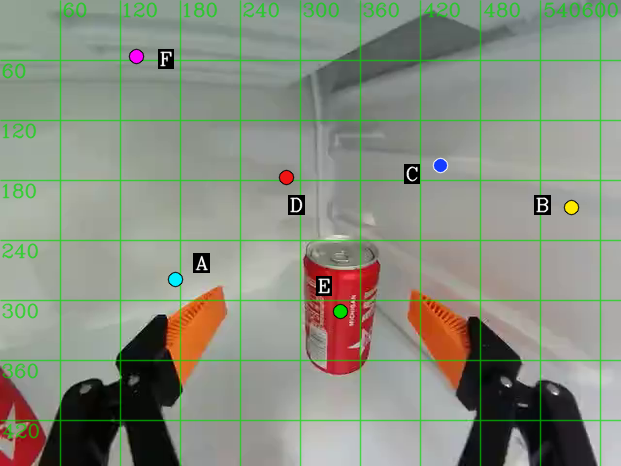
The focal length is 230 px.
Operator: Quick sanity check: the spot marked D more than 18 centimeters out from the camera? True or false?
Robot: true
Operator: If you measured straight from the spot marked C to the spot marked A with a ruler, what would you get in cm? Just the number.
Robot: 29.5
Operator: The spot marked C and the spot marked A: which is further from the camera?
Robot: spot marked A
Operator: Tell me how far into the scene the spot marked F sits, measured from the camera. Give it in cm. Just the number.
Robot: 13.9
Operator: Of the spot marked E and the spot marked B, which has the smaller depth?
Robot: spot marked B
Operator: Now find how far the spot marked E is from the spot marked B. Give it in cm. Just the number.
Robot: 13.5
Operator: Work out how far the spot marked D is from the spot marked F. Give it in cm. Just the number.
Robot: 17.3
